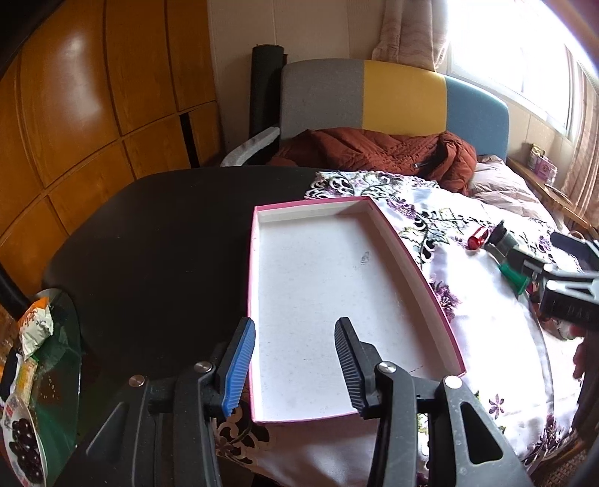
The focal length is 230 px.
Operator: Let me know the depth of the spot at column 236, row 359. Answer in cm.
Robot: 8.2 cm.
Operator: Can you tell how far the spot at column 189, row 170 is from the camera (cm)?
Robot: 61.1 cm.
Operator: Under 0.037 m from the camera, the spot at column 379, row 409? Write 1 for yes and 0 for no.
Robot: 0
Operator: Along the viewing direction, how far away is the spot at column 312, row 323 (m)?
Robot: 0.235 m.
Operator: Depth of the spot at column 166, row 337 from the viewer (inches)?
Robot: 9.1 in.
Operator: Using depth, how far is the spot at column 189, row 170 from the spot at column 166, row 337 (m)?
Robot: 0.554 m.
